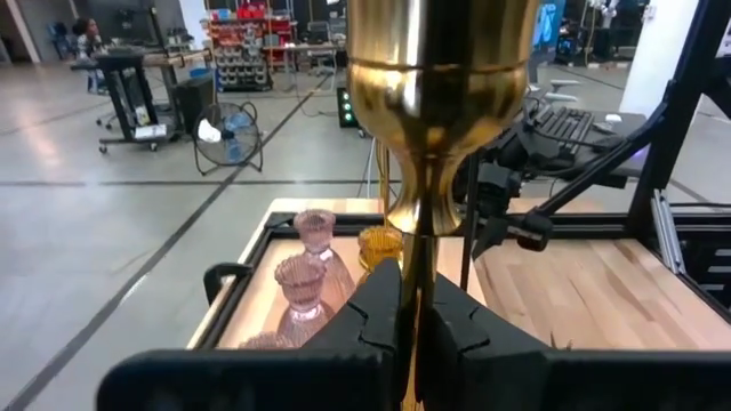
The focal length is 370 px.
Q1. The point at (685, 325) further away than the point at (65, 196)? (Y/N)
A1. N.

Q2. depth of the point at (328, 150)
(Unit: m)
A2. ~3.44 meters.

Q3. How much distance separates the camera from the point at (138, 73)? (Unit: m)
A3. ~3.20 meters.

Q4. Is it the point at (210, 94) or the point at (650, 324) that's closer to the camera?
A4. The point at (650, 324).

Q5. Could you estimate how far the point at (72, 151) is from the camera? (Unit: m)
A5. ~3.48 meters.

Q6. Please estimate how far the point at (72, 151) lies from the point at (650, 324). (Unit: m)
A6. ~4.44 meters.

